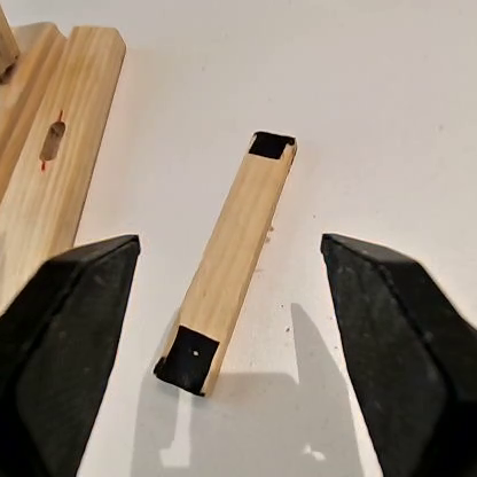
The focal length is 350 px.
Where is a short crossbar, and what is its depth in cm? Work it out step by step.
Location: (229, 252)
Opposite edges: (179, 388), (285, 135)
Apparent span = sqrt((285 - 179)**2 + (388 - 135)**2) = 274 px
True span ~ 13.3 cm
Depth = focal length * true span / apparent span = 350 * 13.3 / 274 = 17.0 cm
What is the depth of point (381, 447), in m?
0.069
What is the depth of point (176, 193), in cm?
19.6
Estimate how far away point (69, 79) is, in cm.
22.5
